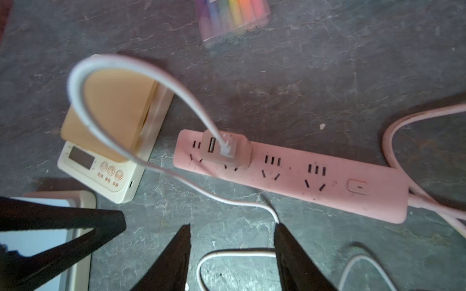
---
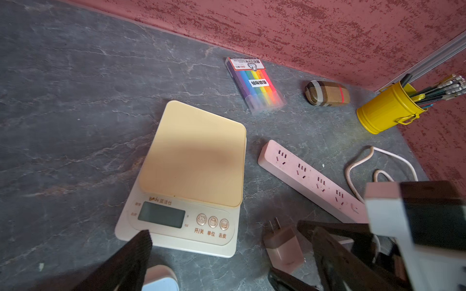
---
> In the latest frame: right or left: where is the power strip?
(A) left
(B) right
B
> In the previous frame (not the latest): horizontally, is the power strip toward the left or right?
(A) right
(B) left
A
